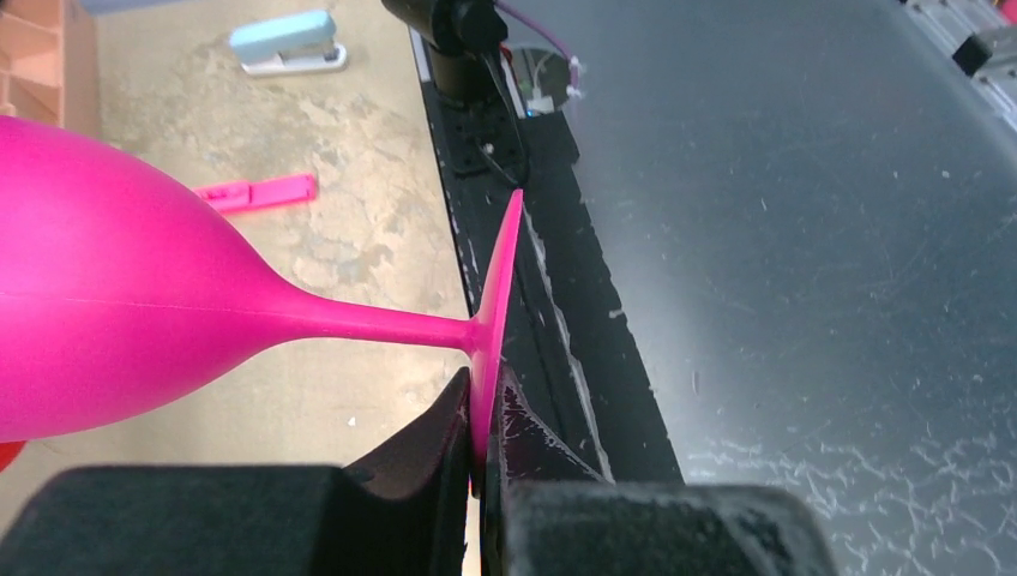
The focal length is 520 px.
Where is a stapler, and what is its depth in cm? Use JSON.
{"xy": [287, 45], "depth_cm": 49.7}
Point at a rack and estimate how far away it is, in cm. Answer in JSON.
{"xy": [47, 27], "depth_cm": 49.7}
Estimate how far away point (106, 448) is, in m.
0.360
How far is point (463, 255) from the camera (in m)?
0.420
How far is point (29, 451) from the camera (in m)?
0.359
